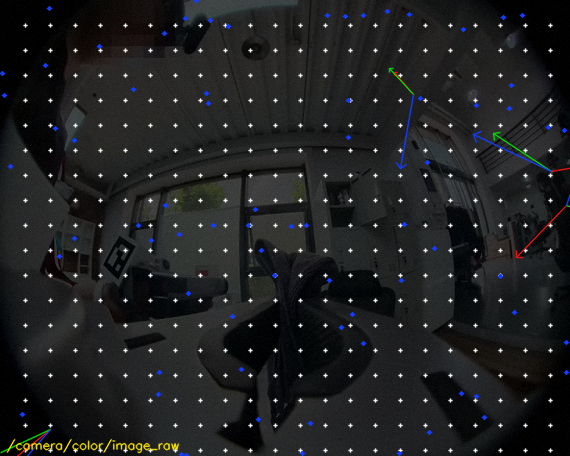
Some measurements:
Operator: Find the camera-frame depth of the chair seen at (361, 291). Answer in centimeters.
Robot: Approx. 82.3 centimeters
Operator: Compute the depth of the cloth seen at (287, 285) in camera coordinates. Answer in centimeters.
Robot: Approx. 10.2 centimeters
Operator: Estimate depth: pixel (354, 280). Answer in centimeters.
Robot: Approx. 87.9 centimeters
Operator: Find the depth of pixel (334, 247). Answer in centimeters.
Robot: Approx. 103.7 centimeters
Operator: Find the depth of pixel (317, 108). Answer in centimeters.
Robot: Approx. 139.1 centimeters
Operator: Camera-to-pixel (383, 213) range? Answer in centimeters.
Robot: Approx. 86.7 centimeters
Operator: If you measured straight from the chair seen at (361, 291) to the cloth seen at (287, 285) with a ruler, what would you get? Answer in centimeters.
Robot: Approx. 96.1 centimeters
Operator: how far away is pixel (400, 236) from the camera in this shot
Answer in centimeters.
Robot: Approx. 104.4 centimeters
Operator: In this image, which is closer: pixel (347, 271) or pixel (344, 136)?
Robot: Pixel (347, 271)
